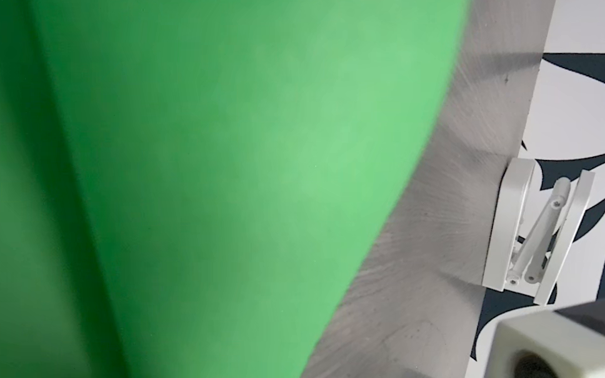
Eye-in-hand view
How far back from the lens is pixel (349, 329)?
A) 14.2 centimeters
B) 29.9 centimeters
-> A) 14.2 centimeters
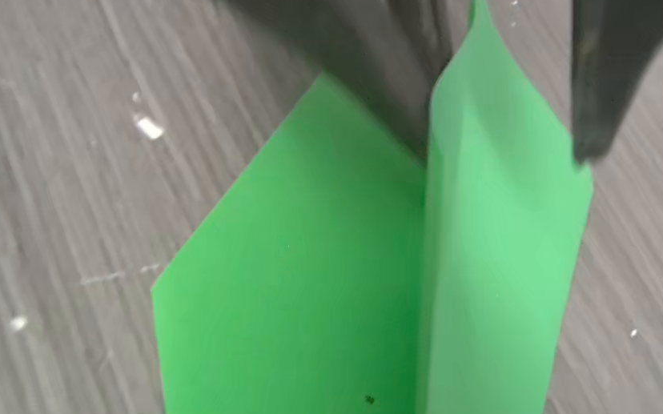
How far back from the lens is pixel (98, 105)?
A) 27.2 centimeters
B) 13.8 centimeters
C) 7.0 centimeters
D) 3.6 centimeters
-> B) 13.8 centimeters
